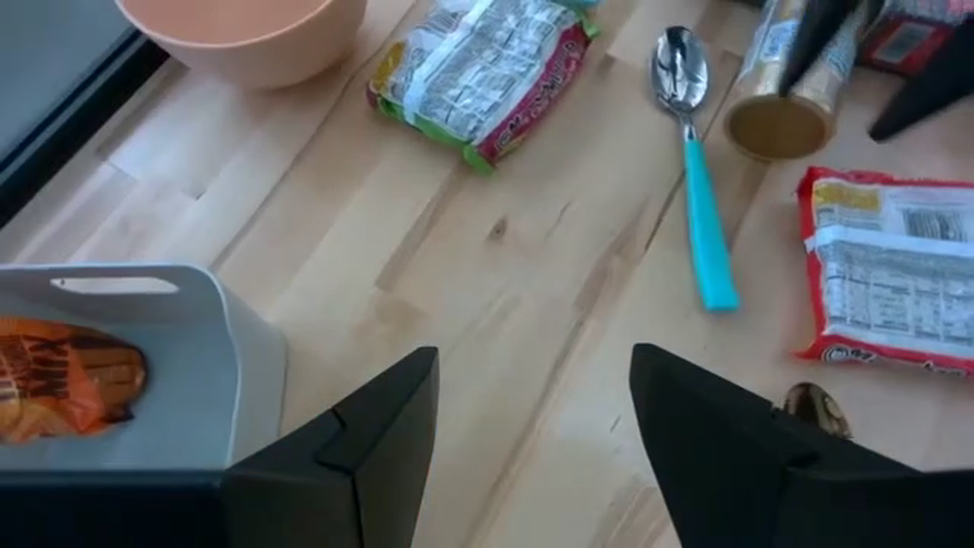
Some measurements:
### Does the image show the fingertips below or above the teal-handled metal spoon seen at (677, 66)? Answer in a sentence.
The fingertips appear below the teal-handled metal spoon seen at (677, 66) in the image.

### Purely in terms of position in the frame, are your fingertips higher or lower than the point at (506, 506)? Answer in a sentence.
The fingertips are higher in the frame.

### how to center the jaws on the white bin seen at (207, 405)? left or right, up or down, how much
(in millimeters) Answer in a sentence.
I'd say 169 millimetres left and 105 millimetres down.

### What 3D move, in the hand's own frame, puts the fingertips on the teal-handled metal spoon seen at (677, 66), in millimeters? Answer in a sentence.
Move the gripper 111 millimetres right, 77 millimetres up and 253 millimetres forward.

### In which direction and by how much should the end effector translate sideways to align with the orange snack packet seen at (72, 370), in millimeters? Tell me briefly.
Estimate: 219 millimetres left.

